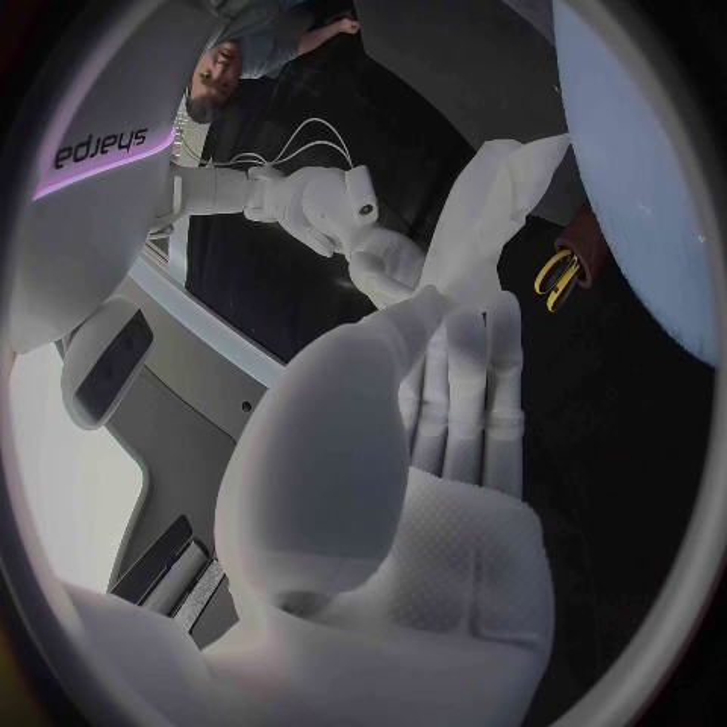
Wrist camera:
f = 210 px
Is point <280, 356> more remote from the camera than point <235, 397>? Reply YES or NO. YES
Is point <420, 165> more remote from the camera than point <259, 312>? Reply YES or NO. NO
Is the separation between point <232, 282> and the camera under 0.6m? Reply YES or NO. NO
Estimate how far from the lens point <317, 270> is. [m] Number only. 1.18
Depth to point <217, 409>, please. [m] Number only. 1.16
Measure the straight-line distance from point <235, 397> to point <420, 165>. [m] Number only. 1.61
